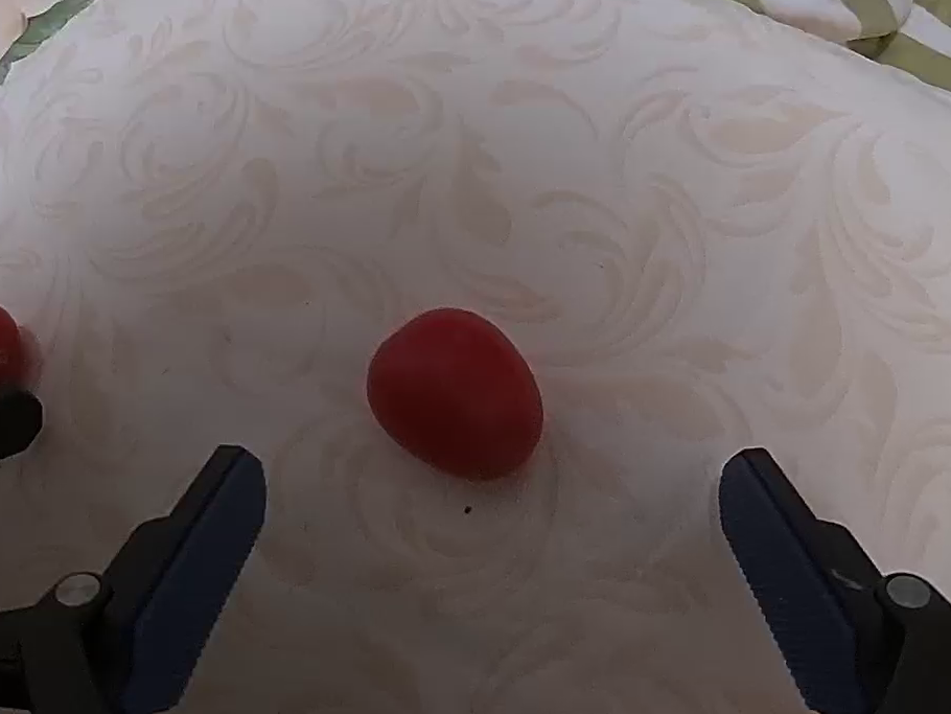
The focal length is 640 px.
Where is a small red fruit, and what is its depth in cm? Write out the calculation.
Position in the image: (448, 386)
Edges: (393, 332), (524, 462)
Size in pixels = sqrt((524 - 393)^2 + (462 - 332)^2) = 185 px
Real size ≈ 3.4 cm
Depth = focal length * real size / size in pixels = 640 * 3.4 / 185 = 11.8 cm
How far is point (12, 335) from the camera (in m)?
0.136
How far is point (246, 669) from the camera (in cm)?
11.2
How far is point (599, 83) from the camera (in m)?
0.172
